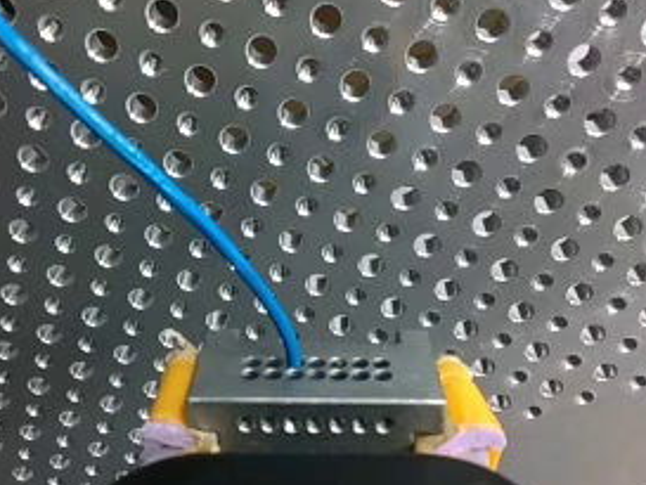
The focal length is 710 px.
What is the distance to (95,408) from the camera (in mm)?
282

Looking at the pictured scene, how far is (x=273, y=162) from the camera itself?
0.222m

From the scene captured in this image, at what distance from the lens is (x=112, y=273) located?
24.5cm

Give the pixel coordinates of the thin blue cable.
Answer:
[147,176]

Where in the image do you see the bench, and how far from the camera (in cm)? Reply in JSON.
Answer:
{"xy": [571, 207], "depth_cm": 22.9}

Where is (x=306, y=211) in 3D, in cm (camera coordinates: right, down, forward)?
(-0.5, -1.0, 23.3)

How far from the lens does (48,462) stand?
30.1cm

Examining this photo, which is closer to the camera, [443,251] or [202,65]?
[202,65]

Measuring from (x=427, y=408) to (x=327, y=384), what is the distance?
0.052ft

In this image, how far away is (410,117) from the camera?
0.699 ft

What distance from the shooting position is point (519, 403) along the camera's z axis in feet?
0.910

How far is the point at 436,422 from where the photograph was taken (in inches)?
4.33

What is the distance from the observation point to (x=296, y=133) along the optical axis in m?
0.217

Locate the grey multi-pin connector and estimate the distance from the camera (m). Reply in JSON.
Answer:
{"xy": [313, 379], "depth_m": 0.112}

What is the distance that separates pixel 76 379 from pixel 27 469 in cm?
6.3

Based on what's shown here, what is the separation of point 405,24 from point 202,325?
0.127 meters

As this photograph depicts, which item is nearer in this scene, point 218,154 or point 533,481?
point 218,154

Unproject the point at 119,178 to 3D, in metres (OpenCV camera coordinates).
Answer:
(-0.065, -0.020, 0.226)

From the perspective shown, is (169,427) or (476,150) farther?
(476,150)

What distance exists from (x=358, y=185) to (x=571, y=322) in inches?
3.71
